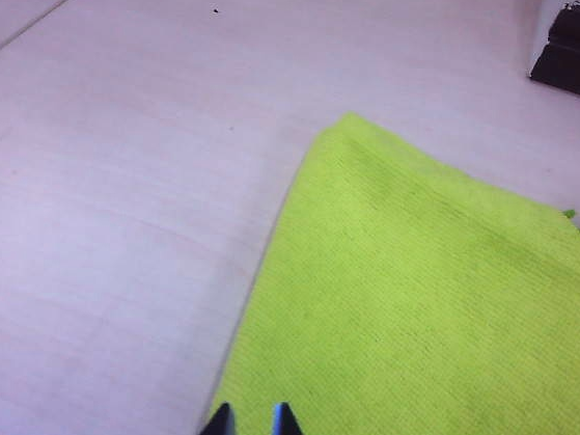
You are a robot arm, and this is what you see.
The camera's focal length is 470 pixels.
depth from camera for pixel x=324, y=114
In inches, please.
11.4in
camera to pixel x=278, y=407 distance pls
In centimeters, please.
16.9cm
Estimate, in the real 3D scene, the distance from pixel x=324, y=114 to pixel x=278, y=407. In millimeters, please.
180mm
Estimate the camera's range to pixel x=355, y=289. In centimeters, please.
19.8cm
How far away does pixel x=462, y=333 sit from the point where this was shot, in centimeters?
18.8cm
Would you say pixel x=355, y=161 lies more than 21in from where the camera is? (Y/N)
N
